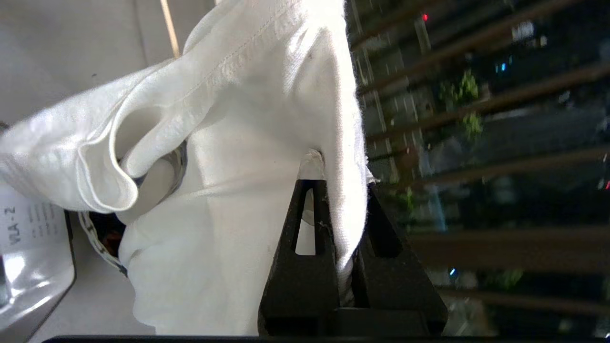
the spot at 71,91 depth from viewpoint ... 82.7 cm
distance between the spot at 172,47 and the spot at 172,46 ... 0.4 cm
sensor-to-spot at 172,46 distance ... 104.4 cm
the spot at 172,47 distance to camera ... 104.5 cm
